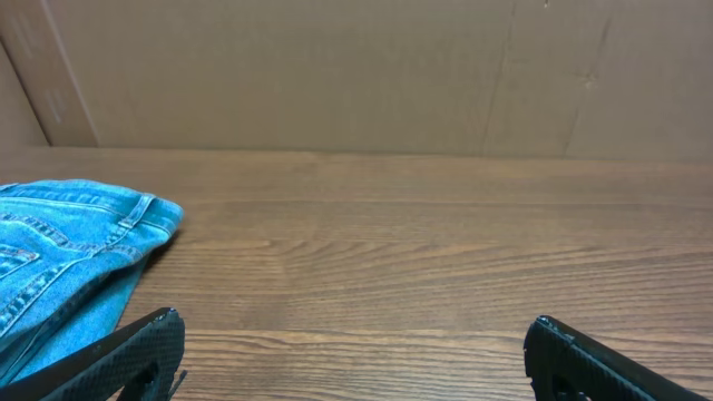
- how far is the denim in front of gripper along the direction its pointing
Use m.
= 0.221
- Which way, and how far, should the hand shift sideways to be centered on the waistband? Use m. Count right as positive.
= -0.249
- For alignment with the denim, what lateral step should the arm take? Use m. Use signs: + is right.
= -0.258
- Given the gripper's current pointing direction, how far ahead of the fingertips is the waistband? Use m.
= 0.258
